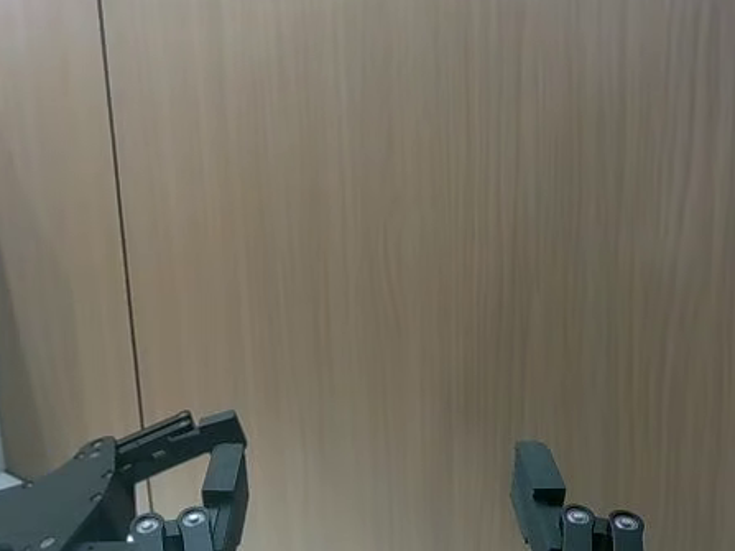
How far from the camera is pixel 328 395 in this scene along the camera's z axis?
0.533 m

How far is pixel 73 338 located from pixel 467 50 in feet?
1.886

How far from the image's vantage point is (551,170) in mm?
401

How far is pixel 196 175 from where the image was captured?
584mm

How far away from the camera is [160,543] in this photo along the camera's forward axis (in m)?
0.134

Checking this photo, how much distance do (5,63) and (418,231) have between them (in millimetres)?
578

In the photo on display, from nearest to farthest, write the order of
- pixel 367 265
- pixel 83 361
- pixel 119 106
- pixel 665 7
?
pixel 665 7, pixel 367 265, pixel 119 106, pixel 83 361

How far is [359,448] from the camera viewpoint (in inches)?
20.51

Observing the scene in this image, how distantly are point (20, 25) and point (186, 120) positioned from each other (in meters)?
0.295

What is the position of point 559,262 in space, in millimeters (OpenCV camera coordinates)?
(118, -8, 406)

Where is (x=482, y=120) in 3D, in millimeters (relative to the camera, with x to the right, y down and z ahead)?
(73, -98, 422)

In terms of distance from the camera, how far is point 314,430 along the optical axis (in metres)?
0.548

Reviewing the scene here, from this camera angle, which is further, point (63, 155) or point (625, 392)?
point (63, 155)

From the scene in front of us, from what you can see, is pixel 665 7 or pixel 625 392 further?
pixel 625 392

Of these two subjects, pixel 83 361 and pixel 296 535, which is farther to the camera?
pixel 83 361

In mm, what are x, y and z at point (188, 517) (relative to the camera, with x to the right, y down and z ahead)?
(-41, 55, 141)

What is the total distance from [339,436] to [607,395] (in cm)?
22.5

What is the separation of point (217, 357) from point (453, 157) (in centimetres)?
30.4

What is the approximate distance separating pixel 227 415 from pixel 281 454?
0.290 m

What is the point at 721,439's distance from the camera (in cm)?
36.5

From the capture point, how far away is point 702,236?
1.175 feet

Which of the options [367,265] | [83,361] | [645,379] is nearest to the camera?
[645,379]

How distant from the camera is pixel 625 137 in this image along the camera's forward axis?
0.375 m
